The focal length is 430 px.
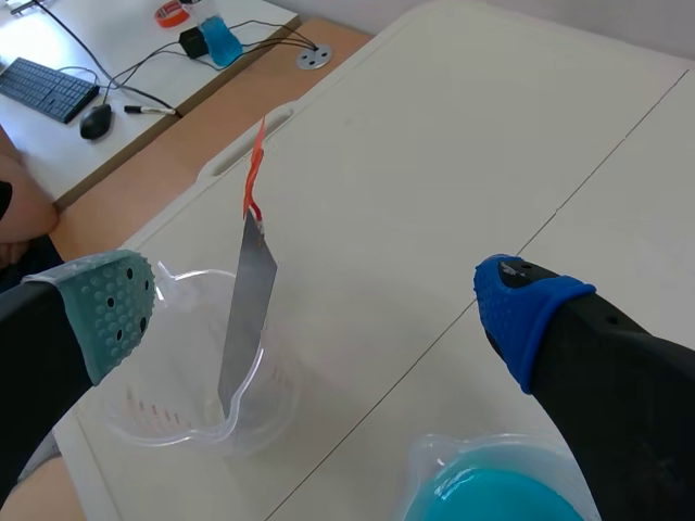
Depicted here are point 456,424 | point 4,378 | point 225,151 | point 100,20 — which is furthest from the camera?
point 100,20

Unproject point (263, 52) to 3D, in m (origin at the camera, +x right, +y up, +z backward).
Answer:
(-0.193, 0.439, -0.900)

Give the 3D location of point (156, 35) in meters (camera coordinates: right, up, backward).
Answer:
(-0.484, 0.549, -1.031)

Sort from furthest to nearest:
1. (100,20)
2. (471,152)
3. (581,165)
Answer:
1. (100,20)
2. (471,152)
3. (581,165)

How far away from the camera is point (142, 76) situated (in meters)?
0.948

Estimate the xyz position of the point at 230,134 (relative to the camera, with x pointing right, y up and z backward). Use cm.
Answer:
(-22.8, 23.0, -78.4)

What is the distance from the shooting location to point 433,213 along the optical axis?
321mm

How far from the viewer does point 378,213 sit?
1.098ft

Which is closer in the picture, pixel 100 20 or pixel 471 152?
pixel 471 152

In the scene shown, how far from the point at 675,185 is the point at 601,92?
101mm

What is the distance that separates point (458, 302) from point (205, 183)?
0.845 ft

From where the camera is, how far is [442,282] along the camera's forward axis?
11.44 inches

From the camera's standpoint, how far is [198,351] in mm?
312

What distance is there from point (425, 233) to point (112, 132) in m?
0.815

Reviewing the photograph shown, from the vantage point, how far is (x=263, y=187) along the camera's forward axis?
0.379m

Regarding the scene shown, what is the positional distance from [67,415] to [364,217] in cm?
26.6

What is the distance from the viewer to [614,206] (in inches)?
11.21

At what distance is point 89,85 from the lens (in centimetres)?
95.7

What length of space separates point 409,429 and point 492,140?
23.0 centimetres

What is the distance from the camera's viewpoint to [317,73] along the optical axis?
81.2cm

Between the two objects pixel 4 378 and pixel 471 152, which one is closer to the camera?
pixel 4 378

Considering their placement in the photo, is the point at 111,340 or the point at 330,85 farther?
the point at 330,85

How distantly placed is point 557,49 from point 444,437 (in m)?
0.342
